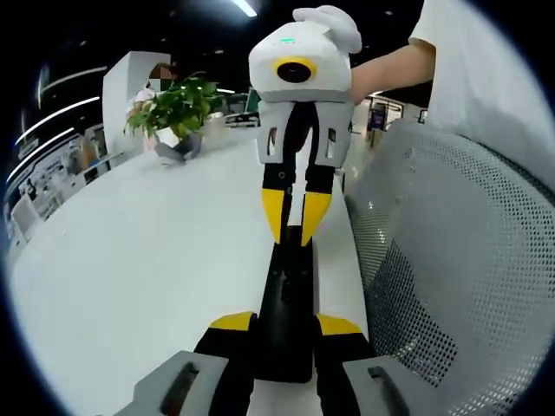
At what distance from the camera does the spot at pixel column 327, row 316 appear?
The camera is 9.9 cm from the spot at pixel column 327, row 316.
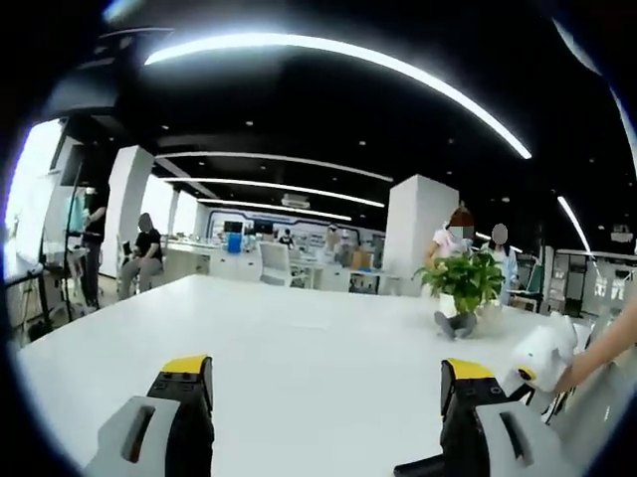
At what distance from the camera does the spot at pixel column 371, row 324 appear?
The camera is 70.1 cm from the spot at pixel column 371, row 324.
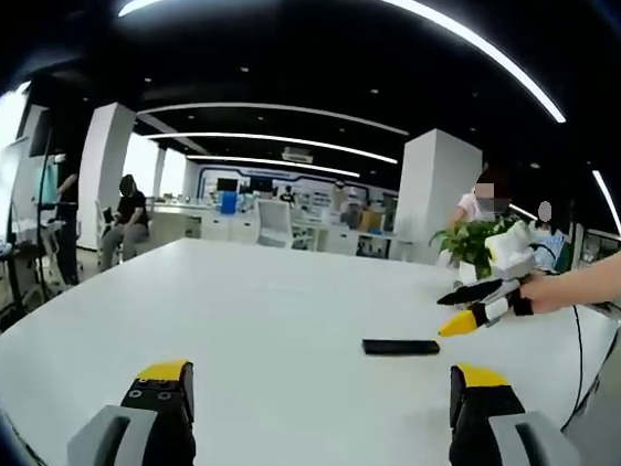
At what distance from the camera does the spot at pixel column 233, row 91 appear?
The camera is 291.4 cm from the spot at pixel column 233, row 91.
